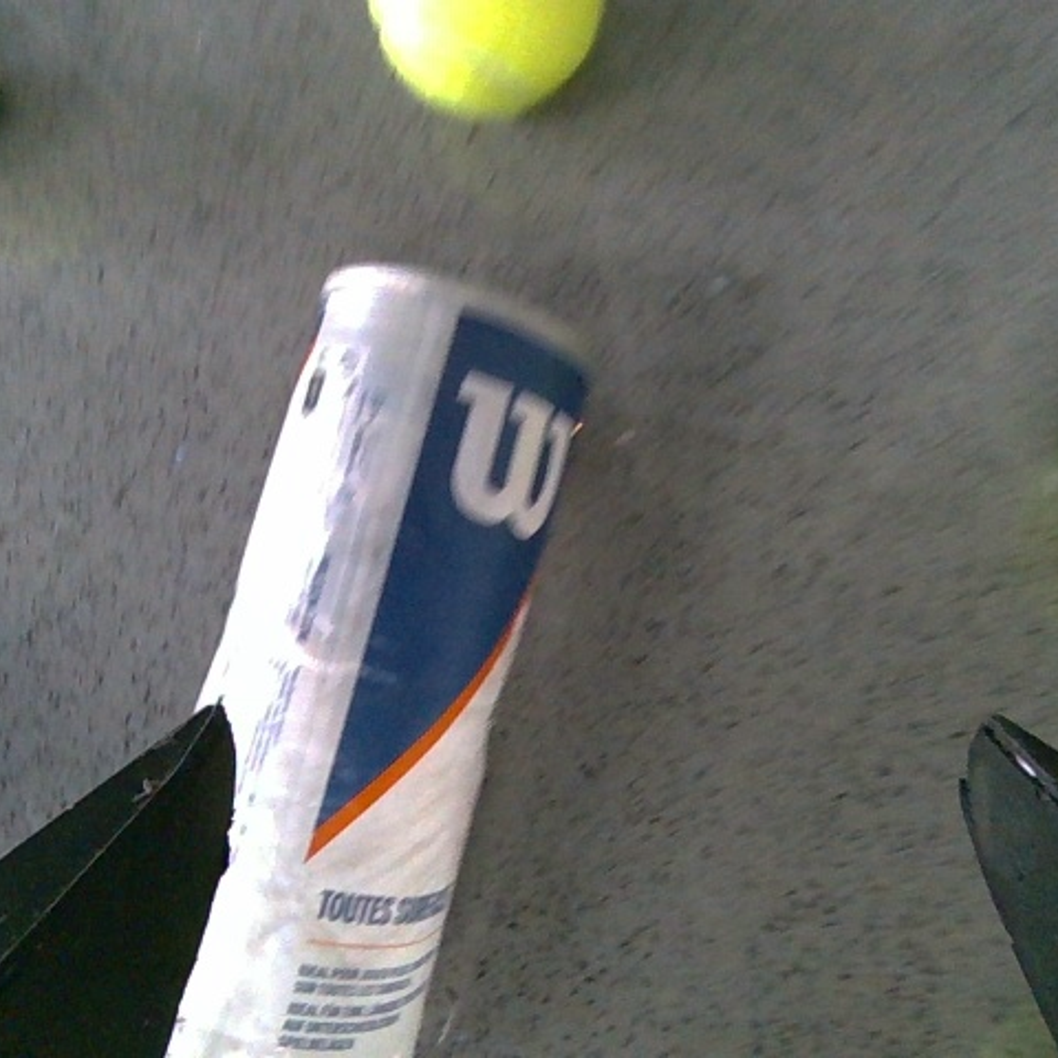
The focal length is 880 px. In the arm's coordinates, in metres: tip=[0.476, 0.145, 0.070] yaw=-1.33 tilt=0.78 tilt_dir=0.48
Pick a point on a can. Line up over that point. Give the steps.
Can: at (375, 616)
Spot straight below the gripper: (660, 740)
Error right in the image ≈ -0.057 m
Error up in the image ≈ 0.026 m
Image right, in the arm's axes = (cos(yaw), sin(yaw)) = (cos(-1.33), sin(-1.33)) = (0.238, -0.971)
Image up, in the arm's axes = (-sin(yaw), cos(yaw)) = (0.971, 0.238)
Move = error right × image right + error up × image up = -0.057 × (0.238, -0.971) + 0.026 × (0.971, 0.238) = (0.012, 0.062) m
Target = tip + move = (0.476, 0.145) + (0.012, 0.062) = (0.488, 0.207) m
Distance to move = √(0.012² + 0.062²) = 0.063 m
Lined up before moving (within 0.02 m)? 0.063 ≥ 0.02, so no
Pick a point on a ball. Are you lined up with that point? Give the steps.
Ball: at (483, 60)
Spot straight below the gripper: (660, 740)
Error right in the image ≈ -0.041 m
Error up in the image ≈ 0.185 m
Image right, in the arm's axes = (cos(yaw), sin(yaw)) = (cos(-1.33), sin(-1.33)) = (0.238, -0.971)
Image up, in the arm's axes = (-sin(yaw), cos(yaw)) = (0.971, 0.238)
Move = error right × image right + error up × image up = -0.041 × (0.238, -0.971) + 0.185 × (0.971, 0.238) = (0.170, 0.084) m
Target = tip + move = (0.476, 0.145) + (0.170, 0.084) = (0.646, 0.229) m
Distance to move = √(0.170² + 0.084²) = 0.190 m
Lined up (within 0.02 m)? 0.190 ≥ 0.02, so no
